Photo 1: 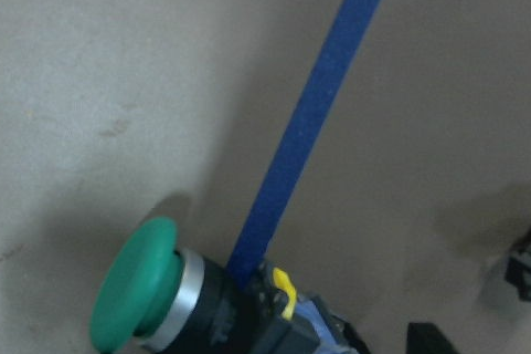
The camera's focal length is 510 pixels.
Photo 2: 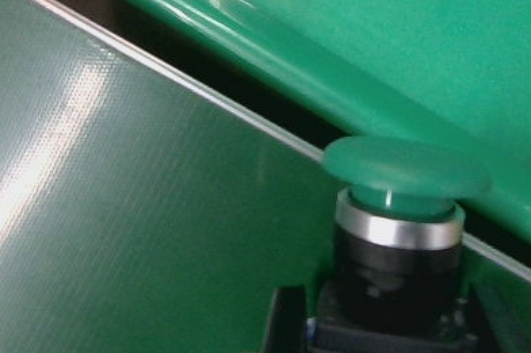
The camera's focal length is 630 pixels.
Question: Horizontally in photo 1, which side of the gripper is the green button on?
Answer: left

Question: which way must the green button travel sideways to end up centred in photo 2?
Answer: left

